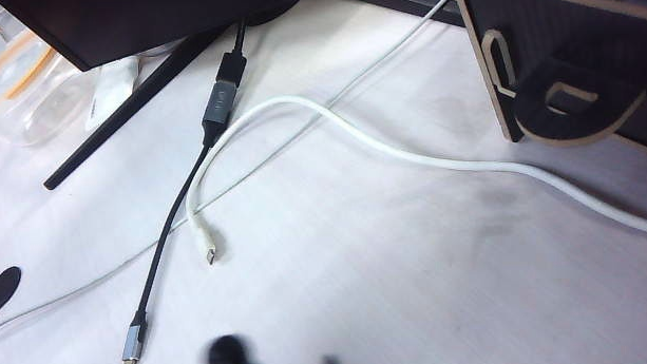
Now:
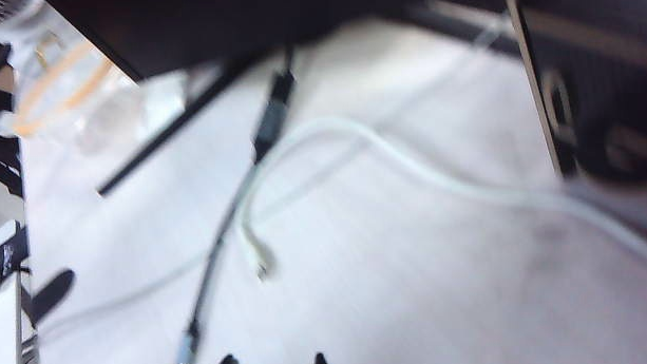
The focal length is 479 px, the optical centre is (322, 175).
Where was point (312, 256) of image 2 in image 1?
[264, 237]
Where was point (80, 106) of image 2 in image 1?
[24, 96]
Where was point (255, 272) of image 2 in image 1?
[205, 257]
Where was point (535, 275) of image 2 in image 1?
[485, 241]
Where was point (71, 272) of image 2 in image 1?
[17, 270]
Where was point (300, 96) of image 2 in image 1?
[252, 77]
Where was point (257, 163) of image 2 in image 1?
[209, 146]
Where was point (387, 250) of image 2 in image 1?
[339, 226]
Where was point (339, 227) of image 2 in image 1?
[290, 205]
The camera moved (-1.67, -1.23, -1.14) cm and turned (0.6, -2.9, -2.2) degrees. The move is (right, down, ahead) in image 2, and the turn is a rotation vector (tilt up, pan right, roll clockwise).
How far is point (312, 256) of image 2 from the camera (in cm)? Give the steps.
Match in image 1: (264, 237)
Lens distortion: small
Without the rotation = (264, 237) rotated by (-0.6, 2.9, 2.2) degrees = (286, 240)
Parallax in x = 286 - 312 = -26 px
Pixels from centre = 286 - 322 = -36 px
Depth = (focal length * move right - pixels from centre * move ahead) / parallax = (479 * (-1.67) - (-36) * (-1.14)) / (-26) = (-799.93 - 41.04) / (-26) = -840.97 / (-26) = 32.3 cm
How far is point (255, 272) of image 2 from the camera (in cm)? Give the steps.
Match in image 1: (205, 257)
Lens distortion: small
Without the rotation = (205, 257) rotated by (-0.6, 2.9, 2.2) degrees = (227, 257)
Parallax in x = 227 - 255 = -28 px
Pixels from centre = 227 - 322 = -95 px
Depth = (focal length * move right - pixels from centre * move ahead) / parallax = (479 * (-1.67) - (-95) * (-1.14)) / (-28) = (-799.93 - 108.3) / (-28) = -908.23 / (-28) = 32.4 cm
